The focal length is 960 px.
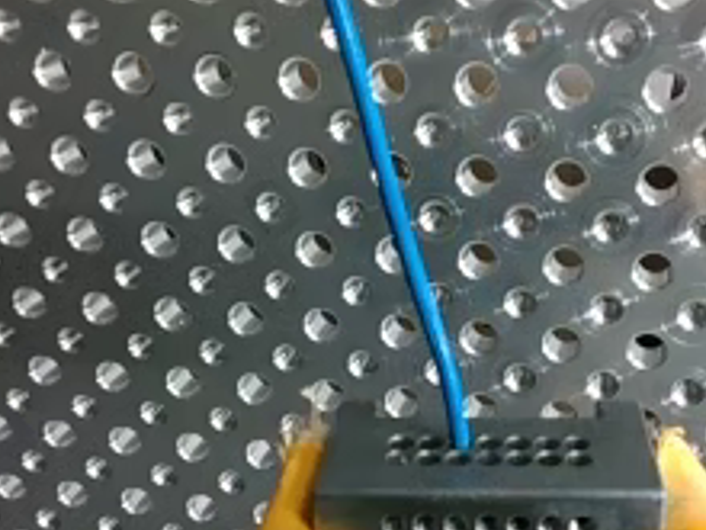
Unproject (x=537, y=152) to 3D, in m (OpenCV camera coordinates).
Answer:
(0.040, -0.025, 0.210)

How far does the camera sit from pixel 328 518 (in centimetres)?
11.6

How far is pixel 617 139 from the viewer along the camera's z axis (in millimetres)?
204

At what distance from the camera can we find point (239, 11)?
0.22 meters

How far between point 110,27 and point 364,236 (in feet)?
0.24

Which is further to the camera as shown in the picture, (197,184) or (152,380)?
(152,380)

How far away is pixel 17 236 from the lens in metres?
0.26

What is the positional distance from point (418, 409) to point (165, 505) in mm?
85

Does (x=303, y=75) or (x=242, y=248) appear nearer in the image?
(x=303, y=75)

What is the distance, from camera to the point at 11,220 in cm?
26.0

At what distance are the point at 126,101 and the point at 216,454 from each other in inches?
3.78

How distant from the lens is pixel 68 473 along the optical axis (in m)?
0.29

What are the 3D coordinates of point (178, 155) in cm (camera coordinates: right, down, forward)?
(-4.1, -2.5, 23.8)

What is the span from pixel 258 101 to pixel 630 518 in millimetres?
145

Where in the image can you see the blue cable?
(389, 197)

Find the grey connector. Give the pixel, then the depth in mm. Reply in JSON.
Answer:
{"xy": [486, 480], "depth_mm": 113}

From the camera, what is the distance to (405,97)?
21.5 cm

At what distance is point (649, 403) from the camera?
0.22 metres

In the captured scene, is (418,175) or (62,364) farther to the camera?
(62,364)
